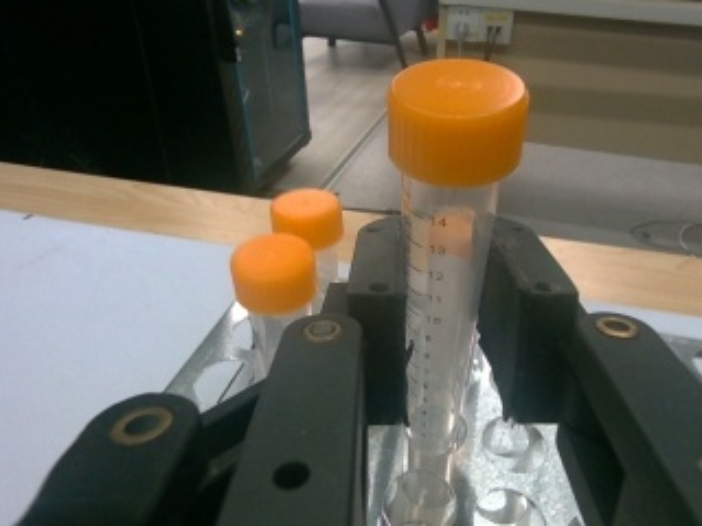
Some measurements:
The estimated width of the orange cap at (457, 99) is two centimetres.
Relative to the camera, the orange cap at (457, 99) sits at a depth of six centimetres.
